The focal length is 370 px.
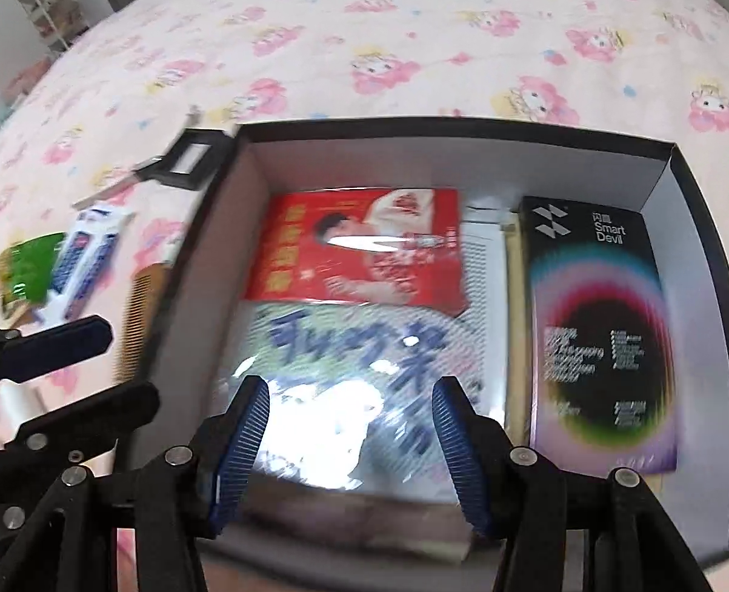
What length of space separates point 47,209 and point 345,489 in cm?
52.1

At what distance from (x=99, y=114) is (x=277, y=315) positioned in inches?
20.81

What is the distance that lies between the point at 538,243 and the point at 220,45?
1.826 feet

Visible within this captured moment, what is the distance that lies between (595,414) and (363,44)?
0.471 meters

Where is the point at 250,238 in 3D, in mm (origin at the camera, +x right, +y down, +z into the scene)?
(-81, -41, 254)

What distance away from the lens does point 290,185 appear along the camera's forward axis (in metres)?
0.265

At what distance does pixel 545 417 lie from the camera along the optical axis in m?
0.176

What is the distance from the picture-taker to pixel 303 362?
213mm

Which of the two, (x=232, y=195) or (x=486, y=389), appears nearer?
(x=486, y=389)

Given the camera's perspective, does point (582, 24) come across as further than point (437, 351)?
Yes

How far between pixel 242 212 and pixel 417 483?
0.654 ft

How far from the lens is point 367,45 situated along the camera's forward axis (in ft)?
1.314

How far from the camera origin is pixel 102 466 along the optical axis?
0.758ft

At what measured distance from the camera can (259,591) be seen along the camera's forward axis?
0.625 feet

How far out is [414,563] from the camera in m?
0.146

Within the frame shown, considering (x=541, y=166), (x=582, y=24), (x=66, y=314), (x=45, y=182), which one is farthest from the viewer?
(x=45, y=182)

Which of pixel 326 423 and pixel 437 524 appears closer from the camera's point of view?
pixel 437 524

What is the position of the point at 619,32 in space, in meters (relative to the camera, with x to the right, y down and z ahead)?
(0.347, -0.348, 0.316)

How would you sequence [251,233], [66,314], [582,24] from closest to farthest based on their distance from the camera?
[251,233]
[66,314]
[582,24]

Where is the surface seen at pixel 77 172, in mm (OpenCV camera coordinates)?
(-404, -172, 392)

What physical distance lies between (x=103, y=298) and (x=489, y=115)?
41.9 cm

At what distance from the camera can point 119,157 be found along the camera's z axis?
38.5 cm

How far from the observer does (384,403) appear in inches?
7.68
